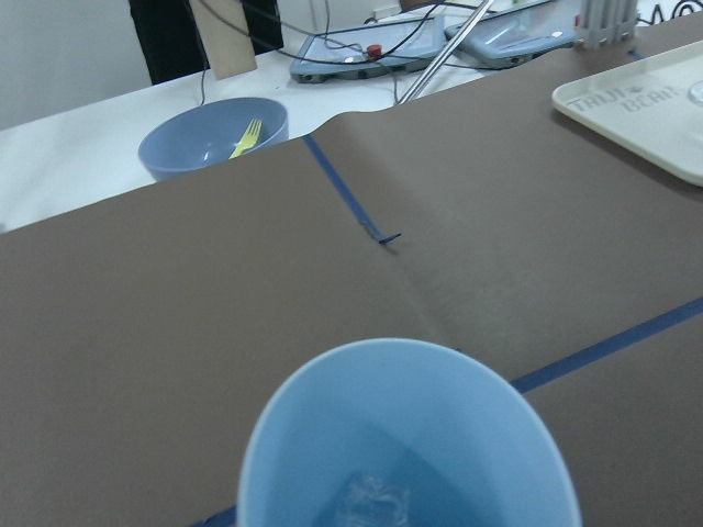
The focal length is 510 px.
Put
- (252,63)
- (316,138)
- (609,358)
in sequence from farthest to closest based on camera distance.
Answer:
(252,63) > (316,138) > (609,358)

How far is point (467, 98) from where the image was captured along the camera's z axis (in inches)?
23.21

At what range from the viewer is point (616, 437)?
10.49 inches

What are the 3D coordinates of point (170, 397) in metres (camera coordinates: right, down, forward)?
(-0.118, 0.085, 0.332)

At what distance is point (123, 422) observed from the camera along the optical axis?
1.062 ft

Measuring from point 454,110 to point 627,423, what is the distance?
0.399 meters

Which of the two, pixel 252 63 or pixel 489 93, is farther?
pixel 252 63

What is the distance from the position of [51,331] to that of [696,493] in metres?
0.433

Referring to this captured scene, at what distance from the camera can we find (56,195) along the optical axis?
2.610ft

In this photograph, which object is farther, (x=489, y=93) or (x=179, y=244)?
(x=489, y=93)

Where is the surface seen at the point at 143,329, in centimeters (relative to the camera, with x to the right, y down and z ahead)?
(-15.7, 4.8, 38.4)

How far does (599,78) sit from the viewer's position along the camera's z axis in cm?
55.4

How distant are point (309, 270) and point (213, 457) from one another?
16.0 centimetres

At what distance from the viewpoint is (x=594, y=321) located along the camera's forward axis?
325 millimetres

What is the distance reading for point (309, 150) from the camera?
1.814ft

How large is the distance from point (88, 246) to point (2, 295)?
3.18 inches

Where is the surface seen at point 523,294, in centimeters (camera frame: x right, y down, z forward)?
(11.8, 1.9, 35.1)

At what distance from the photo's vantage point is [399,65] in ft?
3.011

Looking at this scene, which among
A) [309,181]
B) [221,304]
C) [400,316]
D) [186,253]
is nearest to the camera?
[400,316]

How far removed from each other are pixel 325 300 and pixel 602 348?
0.610ft

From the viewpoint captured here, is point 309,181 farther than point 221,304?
Yes

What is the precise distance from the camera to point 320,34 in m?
1.078

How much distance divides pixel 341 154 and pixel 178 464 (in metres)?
0.348
